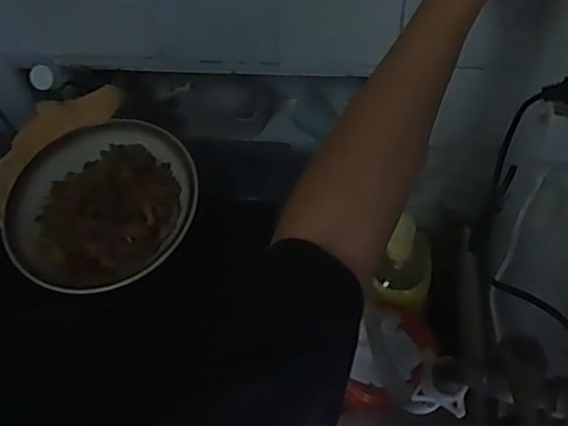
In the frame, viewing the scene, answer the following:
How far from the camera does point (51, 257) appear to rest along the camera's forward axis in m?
0.671

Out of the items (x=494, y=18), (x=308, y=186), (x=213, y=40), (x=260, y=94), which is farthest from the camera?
(x=260, y=94)

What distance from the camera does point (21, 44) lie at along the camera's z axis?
830 mm

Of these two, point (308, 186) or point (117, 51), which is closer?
point (308, 186)

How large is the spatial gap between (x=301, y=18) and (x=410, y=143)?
344 mm

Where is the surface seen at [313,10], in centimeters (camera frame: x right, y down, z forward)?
(3.3, -23.0, 70.1)

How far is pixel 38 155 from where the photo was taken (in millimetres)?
733

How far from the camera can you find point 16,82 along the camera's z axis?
0.873m

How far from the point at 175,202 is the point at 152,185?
36 millimetres

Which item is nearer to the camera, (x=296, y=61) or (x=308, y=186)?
(x=308, y=186)

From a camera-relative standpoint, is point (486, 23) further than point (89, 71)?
No

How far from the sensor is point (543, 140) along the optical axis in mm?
499

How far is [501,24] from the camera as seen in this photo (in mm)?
675

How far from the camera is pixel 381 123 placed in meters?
0.402

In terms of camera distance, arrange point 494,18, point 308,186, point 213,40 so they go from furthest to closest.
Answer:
point 213,40, point 494,18, point 308,186

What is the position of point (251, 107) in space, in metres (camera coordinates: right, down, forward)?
(-0.048, -0.153, 0.906)

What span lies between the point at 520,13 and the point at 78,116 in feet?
1.767

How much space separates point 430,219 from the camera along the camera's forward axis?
0.948 m

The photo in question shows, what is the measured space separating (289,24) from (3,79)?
0.414 meters

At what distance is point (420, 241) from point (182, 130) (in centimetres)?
38.9

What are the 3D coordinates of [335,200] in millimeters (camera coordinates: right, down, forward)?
(34, -8, 399)

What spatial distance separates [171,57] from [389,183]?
0.462 meters

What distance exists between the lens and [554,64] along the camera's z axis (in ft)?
2.065
